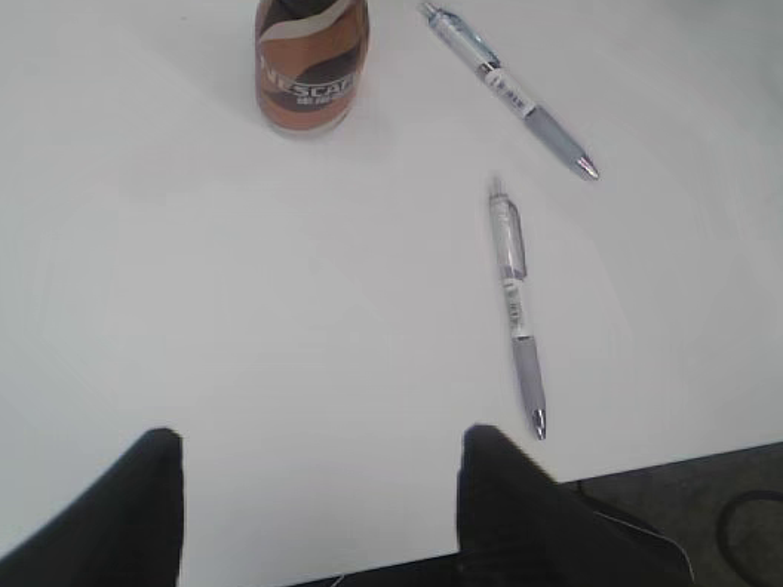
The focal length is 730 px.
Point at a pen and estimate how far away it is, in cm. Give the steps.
Position in the image: (467, 45)
Edges: (425, 2), (598, 177)
Span in the image = √((598 - 425)² + (177 - 2)²) = 246 px
Actual span ≈ 14.9 cm
Depth = focal length × actual span / span in the image = 730 × 14.9 / 246 = 44.2 cm
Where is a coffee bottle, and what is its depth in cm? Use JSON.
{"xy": [313, 8], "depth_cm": 31.5}
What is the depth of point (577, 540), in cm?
8.4
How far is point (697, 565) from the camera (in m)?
1.22
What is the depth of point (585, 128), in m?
0.44
